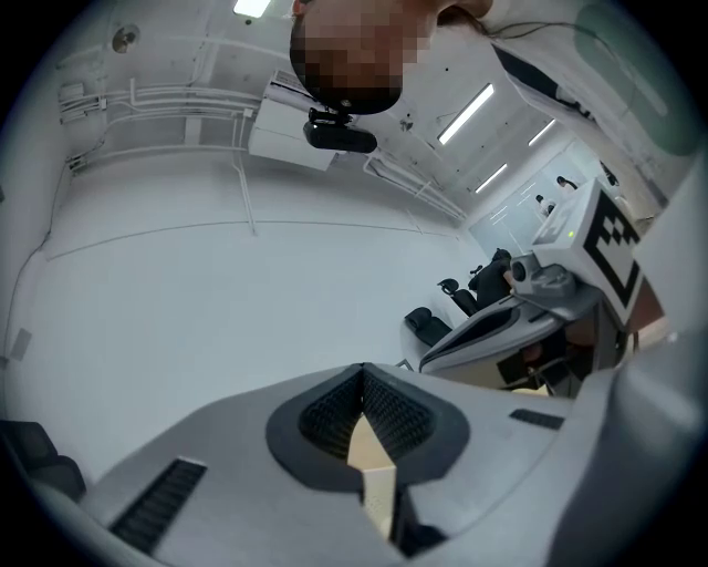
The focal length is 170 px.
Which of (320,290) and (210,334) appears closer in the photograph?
(210,334)

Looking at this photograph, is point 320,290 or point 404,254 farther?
point 404,254

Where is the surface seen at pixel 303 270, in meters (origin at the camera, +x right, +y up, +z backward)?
(-0.325, 0.075, -1.051)

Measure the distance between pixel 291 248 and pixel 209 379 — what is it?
875mm

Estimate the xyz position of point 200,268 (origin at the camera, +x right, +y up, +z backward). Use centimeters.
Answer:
(-81.1, 7.3, -70.2)

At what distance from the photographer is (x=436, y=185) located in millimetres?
3518

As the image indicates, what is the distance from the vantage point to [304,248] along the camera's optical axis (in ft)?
3.745

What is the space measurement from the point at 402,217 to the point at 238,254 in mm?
2188

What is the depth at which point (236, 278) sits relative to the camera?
31.27 inches

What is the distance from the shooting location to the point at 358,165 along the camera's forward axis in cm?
220.7

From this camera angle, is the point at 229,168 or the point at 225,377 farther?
the point at 229,168

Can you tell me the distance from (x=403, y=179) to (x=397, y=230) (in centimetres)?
83.6

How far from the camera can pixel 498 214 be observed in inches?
155.33

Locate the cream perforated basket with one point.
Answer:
(378, 487)

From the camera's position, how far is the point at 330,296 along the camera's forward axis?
1069 mm

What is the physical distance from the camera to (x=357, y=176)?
2.307m

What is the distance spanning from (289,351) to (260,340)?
0.153 metres

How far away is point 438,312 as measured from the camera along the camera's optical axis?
5.455 ft
